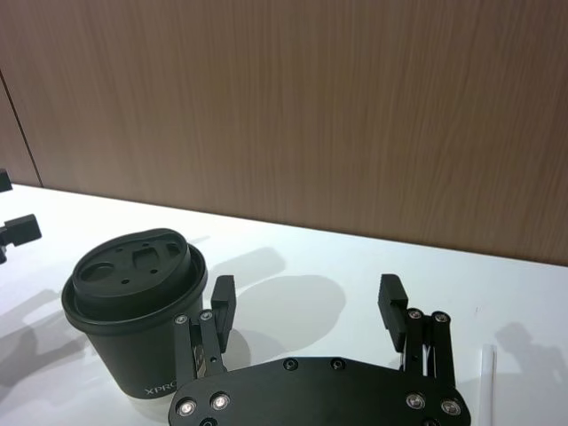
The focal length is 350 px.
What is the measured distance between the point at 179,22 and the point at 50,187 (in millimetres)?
392

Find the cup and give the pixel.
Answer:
(136, 313)

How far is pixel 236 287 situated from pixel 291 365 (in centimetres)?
25.9

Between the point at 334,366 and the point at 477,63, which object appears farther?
the point at 477,63

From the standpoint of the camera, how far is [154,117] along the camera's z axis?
465 mm

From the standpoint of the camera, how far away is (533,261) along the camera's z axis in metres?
0.388

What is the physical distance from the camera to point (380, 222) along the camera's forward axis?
43.0cm

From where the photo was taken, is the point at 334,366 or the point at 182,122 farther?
the point at 182,122

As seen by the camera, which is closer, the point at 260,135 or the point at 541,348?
the point at 541,348

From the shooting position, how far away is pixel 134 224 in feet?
1.600

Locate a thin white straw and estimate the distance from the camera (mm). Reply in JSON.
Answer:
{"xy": [485, 372], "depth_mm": 270}

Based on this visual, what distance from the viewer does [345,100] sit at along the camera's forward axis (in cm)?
37.5

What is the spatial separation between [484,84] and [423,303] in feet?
0.709

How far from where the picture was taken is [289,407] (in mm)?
102

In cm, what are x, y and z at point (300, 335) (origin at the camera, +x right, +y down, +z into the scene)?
(1.3, 10.9, 30.9)

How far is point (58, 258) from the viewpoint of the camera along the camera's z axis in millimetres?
417

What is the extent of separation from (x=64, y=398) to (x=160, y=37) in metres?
0.379

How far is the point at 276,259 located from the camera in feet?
1.342

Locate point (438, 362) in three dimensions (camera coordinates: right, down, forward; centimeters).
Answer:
(5.8, 5.6, 13.0)
